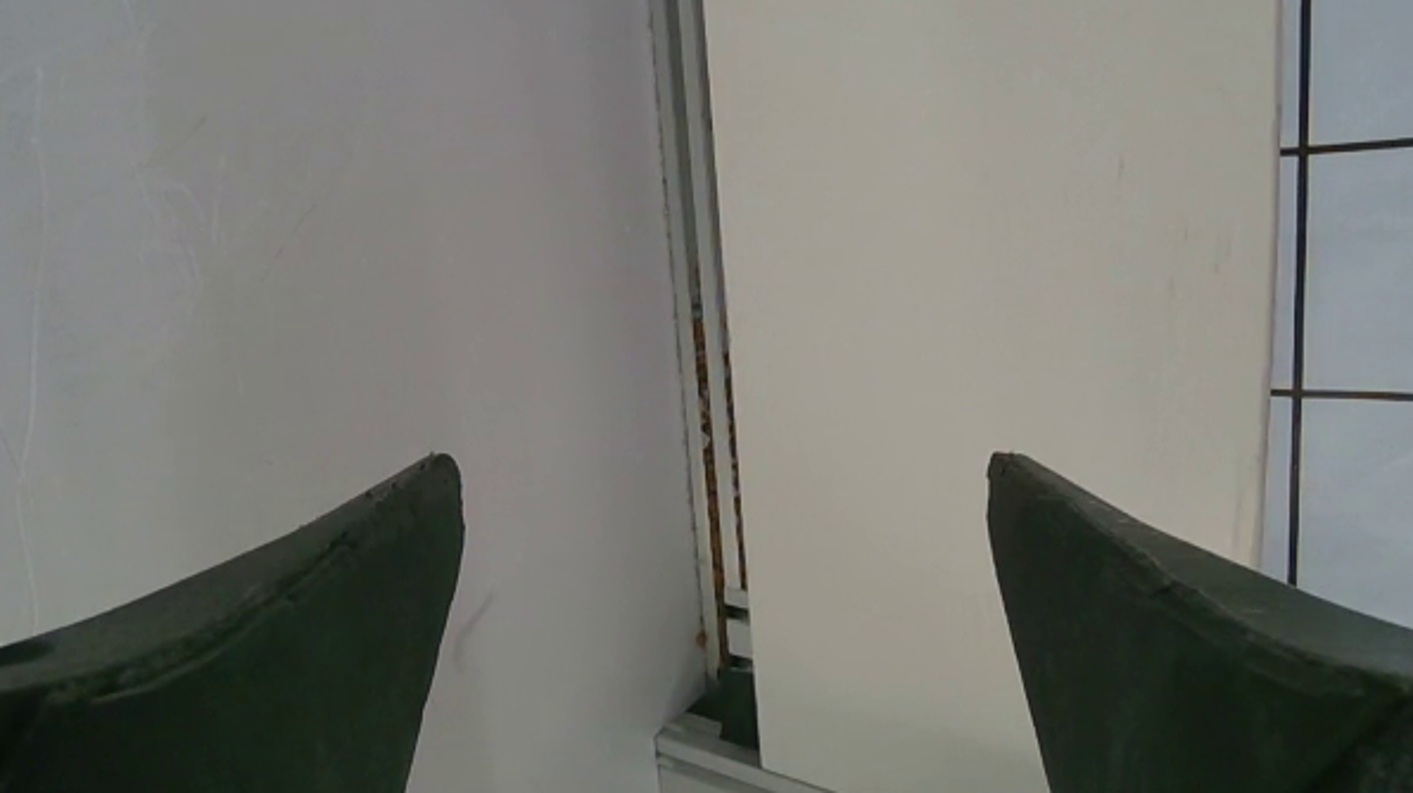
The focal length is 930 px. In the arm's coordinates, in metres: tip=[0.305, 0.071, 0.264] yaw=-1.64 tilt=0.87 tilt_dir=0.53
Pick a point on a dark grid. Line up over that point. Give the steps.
Dark grid: at (1295, 395)
Spot straight below the gripper: (1095, 305)
Error right in the image ≈ 0.070 m
Error up in the image ≈ -0.026 m
Image right, in the arm's axes = (cos(yaw), sin(yaw)) = (cos(-1.64), sin(-1.64)) = (-0.069, -0.998)
Image up, in the arm's axes = (-sin(yaw), cos(yaw)) = (0.998, -0.069)
Move = error right · image right + error up · image up = 0.070 · (-0.069, -0.998) + (-0.026) · (0.998, -0.069) = (-0.031, -0.068) m
Target = tip + move = (0.305, 0.071) + (-0.031, -0.068) = (0.274, 0.003) m
Distance to move = √((-0.031)² + (-0.068)²) = 0.075 m
Lined up already (within 0.02 m)? 0.075 ≥ 0.02, so no
